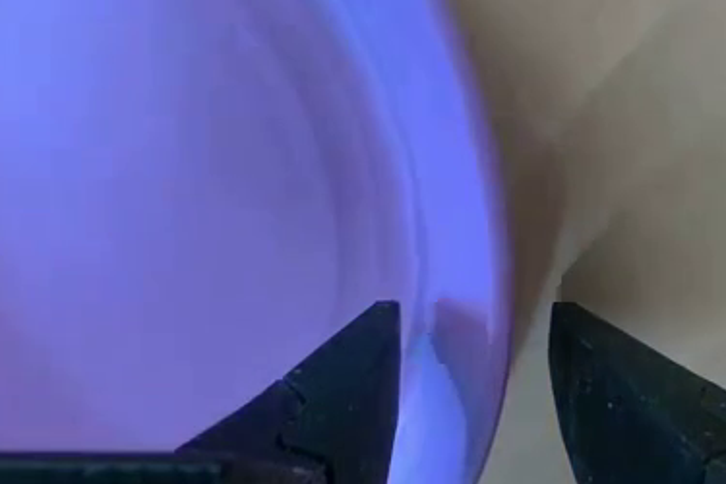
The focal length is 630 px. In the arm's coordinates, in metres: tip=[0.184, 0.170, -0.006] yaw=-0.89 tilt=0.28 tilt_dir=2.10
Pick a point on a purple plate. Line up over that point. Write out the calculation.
Purple plate: pixel (93, 159)
Where the gripper would land: (484, 331)
Offset right in the image ≈ -0.079 m
Offset up in the image ≈ 0.027 m
Image right, in the arm's axes = (cos(yaw), sin(yaw)) = (cos(-0.89), sin(-0.89)) = (0.629, -0.777)
Image up, in the arm's axes = (-sin(yaw), cos(yaw)) = (0.777, 0.629)
Move = offset right × image right + offset up × image up = -0.079 × (0.629, -0.777) + 0.027 × (0.777, 0.629) = (-0.029, 0.078) m
Target = tip + move = (0.184, 0.170) + (-0.029, 0.078) = (0.155, 0.248) m
Length of the move = √((-0.029)² + 0.078²) = 0.083 m
Lined up already (within 0.02 m)? 0.083 ≥ 0.02, so no
